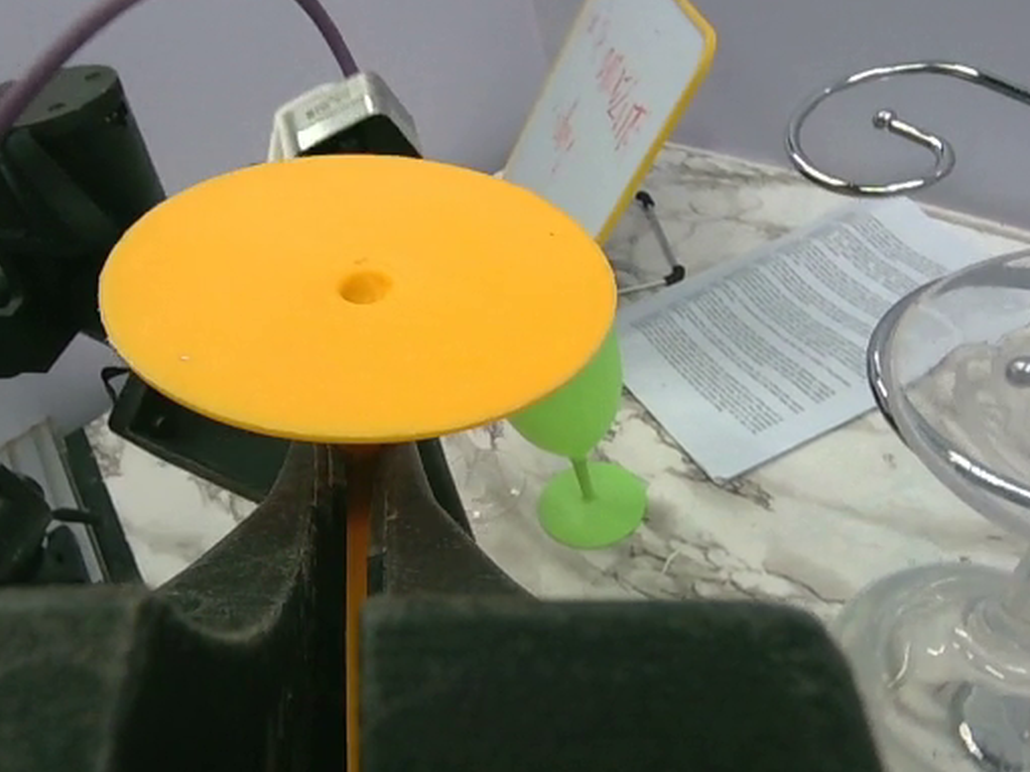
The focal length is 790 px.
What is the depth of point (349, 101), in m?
0.302
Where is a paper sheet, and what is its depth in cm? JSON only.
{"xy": [742, 355], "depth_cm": 61.4}
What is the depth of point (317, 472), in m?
0.117
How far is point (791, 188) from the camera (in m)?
0.764
